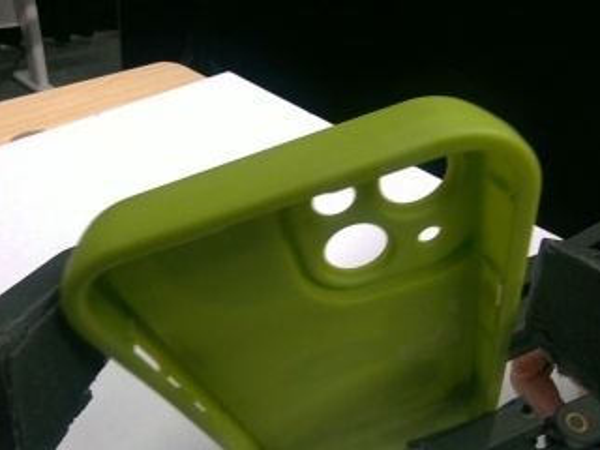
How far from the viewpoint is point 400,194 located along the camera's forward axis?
40.0 centimetres

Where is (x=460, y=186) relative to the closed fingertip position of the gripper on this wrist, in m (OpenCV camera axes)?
(0.026, -0.015, -0.030)

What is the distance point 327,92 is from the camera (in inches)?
43.99

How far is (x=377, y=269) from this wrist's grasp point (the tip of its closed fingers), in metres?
0.022

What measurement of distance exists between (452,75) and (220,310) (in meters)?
0.906

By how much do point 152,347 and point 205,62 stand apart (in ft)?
5.117

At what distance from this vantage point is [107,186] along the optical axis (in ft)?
1.019

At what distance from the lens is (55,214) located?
27.8cm

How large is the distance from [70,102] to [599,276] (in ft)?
1.551

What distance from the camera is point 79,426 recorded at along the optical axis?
0.189 meters

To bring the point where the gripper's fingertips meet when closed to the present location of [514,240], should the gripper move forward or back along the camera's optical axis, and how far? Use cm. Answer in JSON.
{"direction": "back", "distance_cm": 3.3}

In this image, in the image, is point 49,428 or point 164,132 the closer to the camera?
point 49,428

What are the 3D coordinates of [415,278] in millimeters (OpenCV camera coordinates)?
(27, 13, 97)

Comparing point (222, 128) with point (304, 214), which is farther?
point (222, 128)

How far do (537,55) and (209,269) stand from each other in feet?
2.813

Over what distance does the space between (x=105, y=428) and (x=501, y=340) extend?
0.600ft

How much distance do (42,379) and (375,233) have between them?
305 mm

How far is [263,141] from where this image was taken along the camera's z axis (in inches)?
16.09

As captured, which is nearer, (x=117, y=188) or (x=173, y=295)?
(x=173, y=295)

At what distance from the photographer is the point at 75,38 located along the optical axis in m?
1.987

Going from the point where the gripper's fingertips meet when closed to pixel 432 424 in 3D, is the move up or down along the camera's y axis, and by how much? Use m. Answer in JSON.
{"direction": "down", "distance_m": 0.058}

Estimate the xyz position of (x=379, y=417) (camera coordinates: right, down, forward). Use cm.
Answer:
(2.4, 5.9, 12.5)

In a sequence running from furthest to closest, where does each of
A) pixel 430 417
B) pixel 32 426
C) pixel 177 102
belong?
1. pixel 177 102
2. pixel 430 417
3. pixel 32 426

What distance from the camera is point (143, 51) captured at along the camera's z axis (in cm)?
142.2

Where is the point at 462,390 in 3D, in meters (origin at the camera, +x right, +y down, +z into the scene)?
(0.050, 0.051, 0.125)

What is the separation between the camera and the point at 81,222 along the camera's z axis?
0.916ft

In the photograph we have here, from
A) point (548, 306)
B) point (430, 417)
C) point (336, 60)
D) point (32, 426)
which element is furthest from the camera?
point (336, 60)
